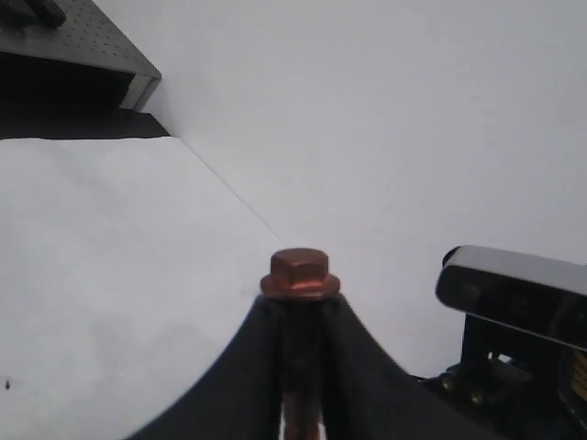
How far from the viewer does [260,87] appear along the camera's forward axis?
688 millimetres

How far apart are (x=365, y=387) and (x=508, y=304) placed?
164mm

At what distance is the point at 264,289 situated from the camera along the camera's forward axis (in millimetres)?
111

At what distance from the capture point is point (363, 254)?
652 mm

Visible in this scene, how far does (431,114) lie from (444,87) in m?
0.035

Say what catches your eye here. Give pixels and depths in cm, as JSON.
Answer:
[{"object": "bolt", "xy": [299, 273], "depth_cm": 10.8}]

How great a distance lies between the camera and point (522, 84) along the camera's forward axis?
0.536 meters

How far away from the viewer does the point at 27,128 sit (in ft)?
1.815

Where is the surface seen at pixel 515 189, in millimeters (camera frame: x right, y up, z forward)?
(269, 14, 553)

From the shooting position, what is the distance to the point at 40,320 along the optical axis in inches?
15.00

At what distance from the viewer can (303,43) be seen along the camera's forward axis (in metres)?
0.649

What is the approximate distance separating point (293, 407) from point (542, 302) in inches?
5.58

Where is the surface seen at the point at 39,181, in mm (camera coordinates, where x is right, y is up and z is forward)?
(-271, 20, 488)

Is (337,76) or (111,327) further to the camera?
(337,76)

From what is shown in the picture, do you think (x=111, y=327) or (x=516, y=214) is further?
(x=516, y=214)

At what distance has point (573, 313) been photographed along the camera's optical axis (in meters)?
0.195

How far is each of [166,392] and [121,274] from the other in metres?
0.129
